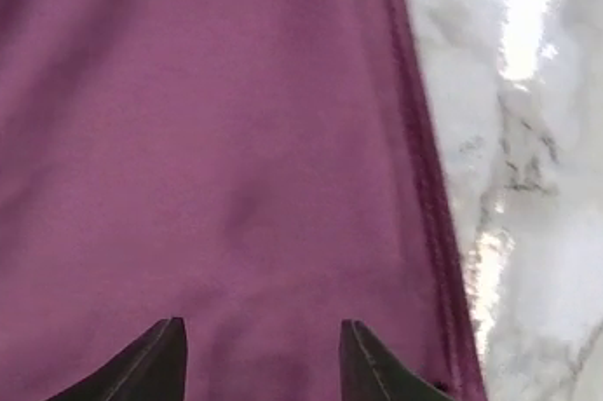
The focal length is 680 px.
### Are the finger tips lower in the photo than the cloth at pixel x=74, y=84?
Yes.

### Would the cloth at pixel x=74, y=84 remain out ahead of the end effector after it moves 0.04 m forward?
Yes.

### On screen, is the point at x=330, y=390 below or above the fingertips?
Below.

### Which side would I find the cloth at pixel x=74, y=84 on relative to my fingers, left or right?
Left.

